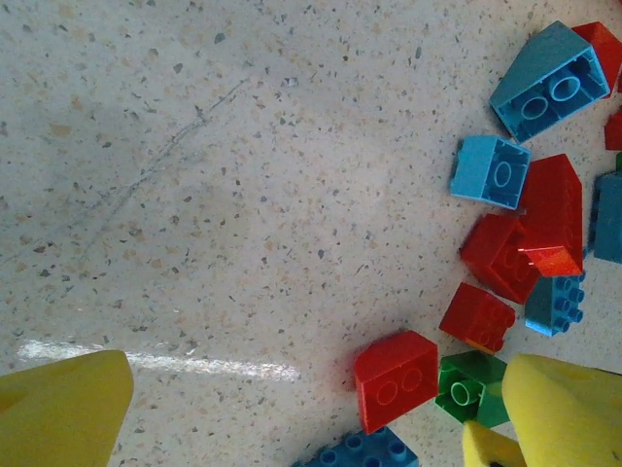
Given the green brick near [471, 375] and the red two-stud brick near [396, 372], the farther one from the lens is the green brick.
From where the picture was taken, the small blue studded plastic brick near [491, 167] is about 19.1 cm away.
The small blue studded plastic brick near [491, 167] measures 3.7 cm across.
